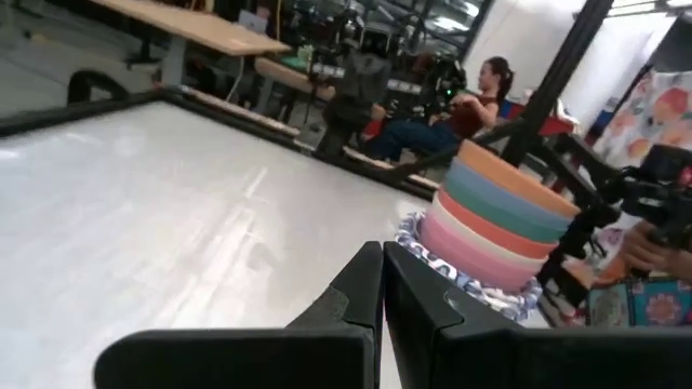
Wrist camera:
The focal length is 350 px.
Judging by depth only, is point x=491, y=265 nearer to the viewer than point x=140, y=285?
no
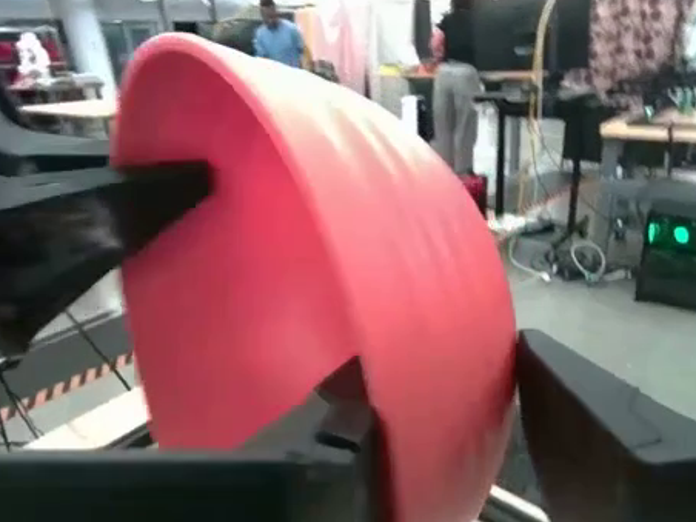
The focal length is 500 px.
Judging by depth only, is point x=139, y=182 nearer to the viewer than point x=251, y=82?
no
